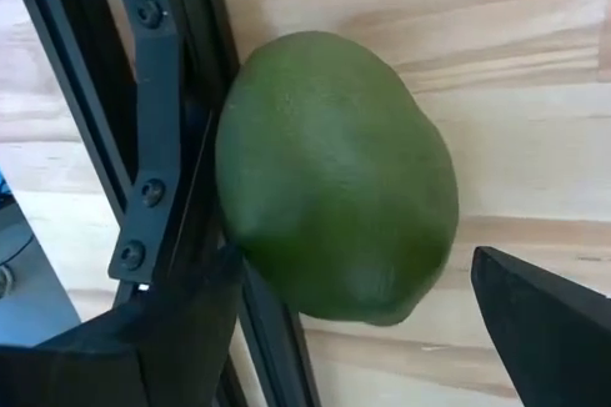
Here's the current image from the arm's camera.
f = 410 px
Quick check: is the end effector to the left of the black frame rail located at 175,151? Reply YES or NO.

NO.

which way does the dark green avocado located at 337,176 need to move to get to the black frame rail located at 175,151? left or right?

Left.

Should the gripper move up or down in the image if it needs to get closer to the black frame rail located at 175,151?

Up.

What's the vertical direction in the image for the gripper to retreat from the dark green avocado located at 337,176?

Down.

